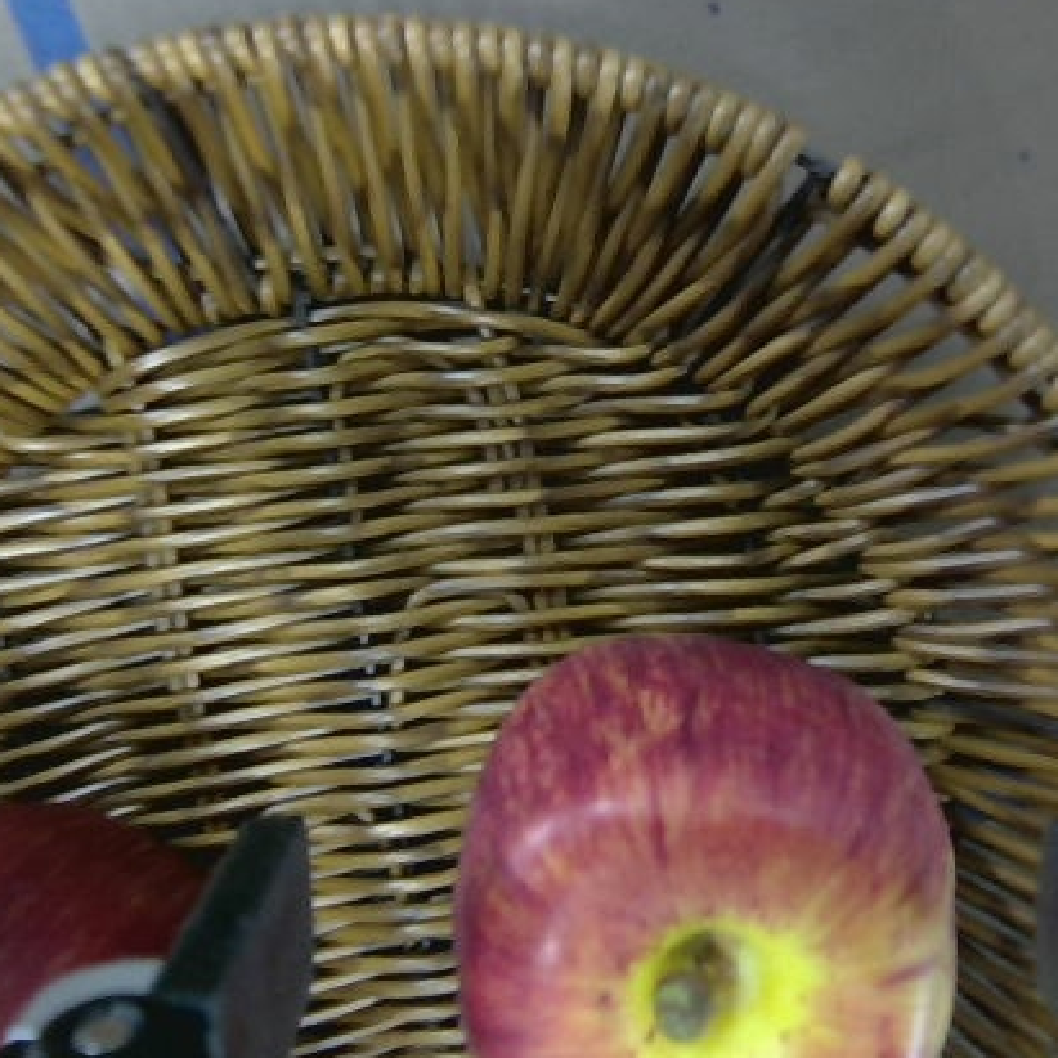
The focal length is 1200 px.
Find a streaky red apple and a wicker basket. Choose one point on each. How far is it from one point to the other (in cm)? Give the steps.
Streaky red apple: pixel (714, 871), depth ≈ 13.7 cm
Wicker basket: pixel (495, 176), depth ≈ 16.8 cm
Offset in the image plane ≈ 9.0 cm
Depth offset = 16.8 − 13.7 = 3.1 cm
Distance = √(offset in the image plane² + depth offset²) = √(9.0² + 3.1²) = 9.5 cm
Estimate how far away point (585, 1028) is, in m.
0.138
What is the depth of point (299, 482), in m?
0.193
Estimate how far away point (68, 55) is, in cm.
19.2
